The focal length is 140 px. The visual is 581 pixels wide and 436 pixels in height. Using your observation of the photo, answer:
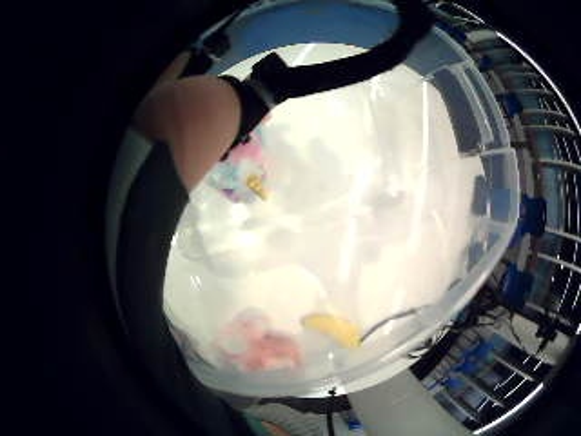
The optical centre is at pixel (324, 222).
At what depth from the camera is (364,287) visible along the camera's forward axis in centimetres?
18.5

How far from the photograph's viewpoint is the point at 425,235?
18.1cm

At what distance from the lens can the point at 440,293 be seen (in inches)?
10.50

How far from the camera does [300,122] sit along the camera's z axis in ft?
0.434

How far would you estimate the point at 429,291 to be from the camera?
25.2 centimetres

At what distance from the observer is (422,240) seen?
184 millimetres
